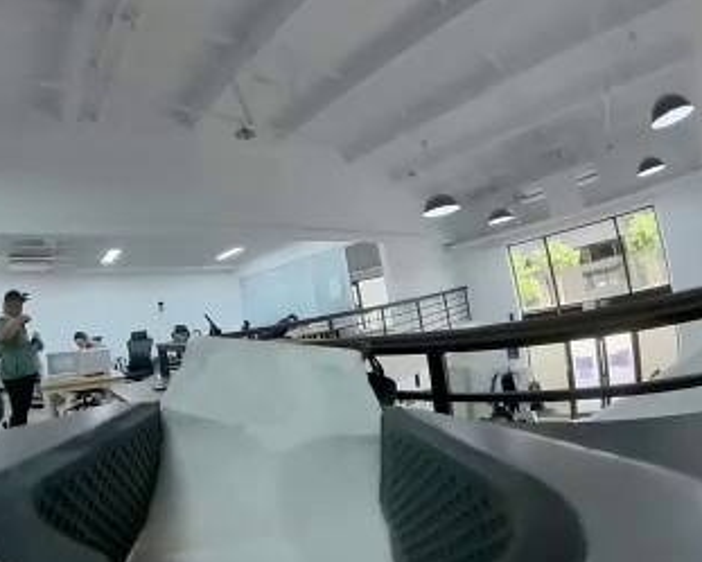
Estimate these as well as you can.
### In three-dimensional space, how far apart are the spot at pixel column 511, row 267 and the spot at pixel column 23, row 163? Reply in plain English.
The spot at pixel column 23, row 163 lies at a distance from the spot at pixel column 511, row 267 of about 9.05 meters.

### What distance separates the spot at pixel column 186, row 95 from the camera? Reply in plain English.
The camera's distance to the spot at pixel column 186, row 95 comes out to 3.36 meters.

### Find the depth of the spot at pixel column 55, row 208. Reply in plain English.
The depth of the spot at pixel column 55, row 208 is 2.58 meters.

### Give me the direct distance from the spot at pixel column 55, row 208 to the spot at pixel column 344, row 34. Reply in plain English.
A straight line from the spot at pixel column 55, row 208 to the spot at pixel column 344, row 34 would be 3.66 meters long.

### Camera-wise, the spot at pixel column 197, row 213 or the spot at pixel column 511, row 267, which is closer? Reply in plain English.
Looking at the spot at pixel column 197, row 213 and the spot at pixel column 511, row 267, the camera sits closer to the spot at pixel column 197, row 213.

